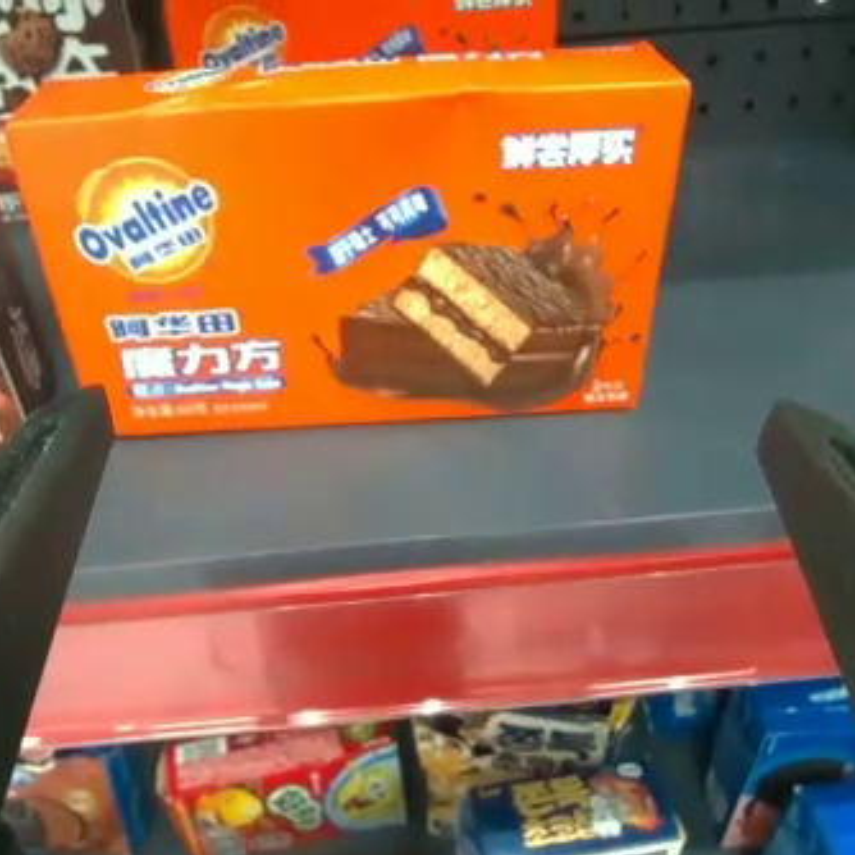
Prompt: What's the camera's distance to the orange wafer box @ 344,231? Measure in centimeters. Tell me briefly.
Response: The range from the camera to the orange wafer box @ 344,231 is 22.8cm.

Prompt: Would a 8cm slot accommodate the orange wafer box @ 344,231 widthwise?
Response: no

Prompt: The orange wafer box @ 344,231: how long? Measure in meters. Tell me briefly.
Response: In the real world, the longest dimension of the orange wafer box @ 344,231 is about 0.173m.

